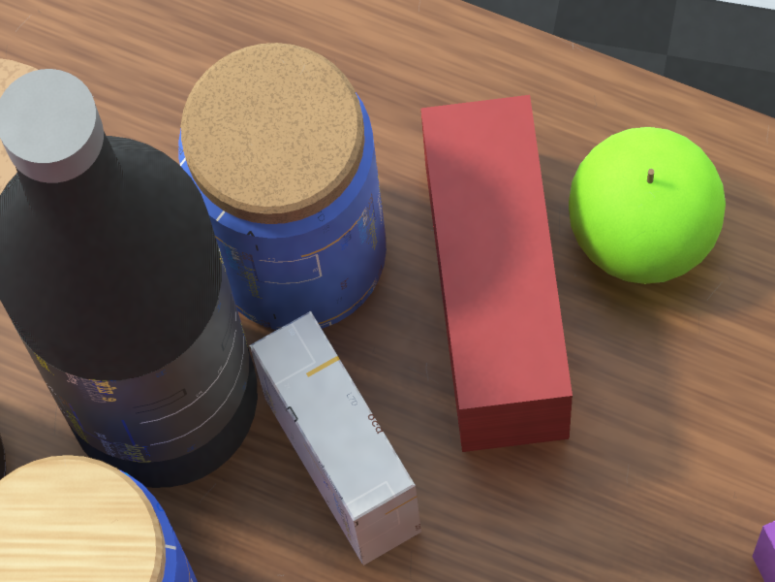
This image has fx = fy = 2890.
Operator: Estimate how far from the lens the jar located at (287, 182) is. In cm, please. Round it.
Robot: 102 cm
Operator: Range to the box located at (337, 437)? In cm, please. Round it.
Robot: 106 cm
Operator: Please determine how far apart the block located at (497, 274) and the bottle located at (119, 289) are. In cm, please. Round it.
Robot: 20 cm
Operator: Check whether the block located at (497, 274) lies at a greater depth than the bottle located at (119, 289).
Robot: Yes
Operator: What's the as-the-crow-flies distance from the box located at (337, 437) to the spot at (194, 169)? In cm, please. Round it.
Robot: 11 cm
Operator: From where this photo was taken, how far away is the spot at (194, 169)? In cm, please. Round it.
Robot: 102 cm
